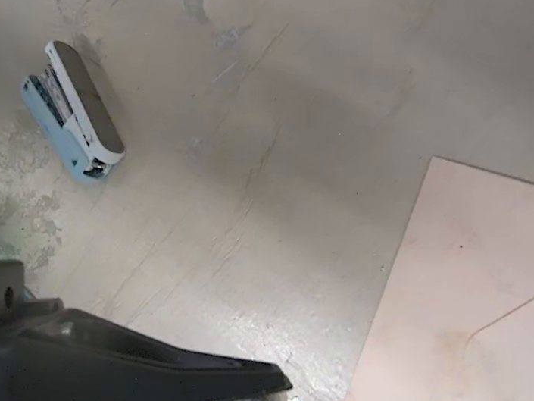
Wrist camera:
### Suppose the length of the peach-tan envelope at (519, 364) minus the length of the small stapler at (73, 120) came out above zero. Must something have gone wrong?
No

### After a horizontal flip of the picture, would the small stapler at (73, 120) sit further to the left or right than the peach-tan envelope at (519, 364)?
Right

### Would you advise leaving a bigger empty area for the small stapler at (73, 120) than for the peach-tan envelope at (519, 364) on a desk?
No

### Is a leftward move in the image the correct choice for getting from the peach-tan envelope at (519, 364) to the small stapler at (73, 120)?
Yes

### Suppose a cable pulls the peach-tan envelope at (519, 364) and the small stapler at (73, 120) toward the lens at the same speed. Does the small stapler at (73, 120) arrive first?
No

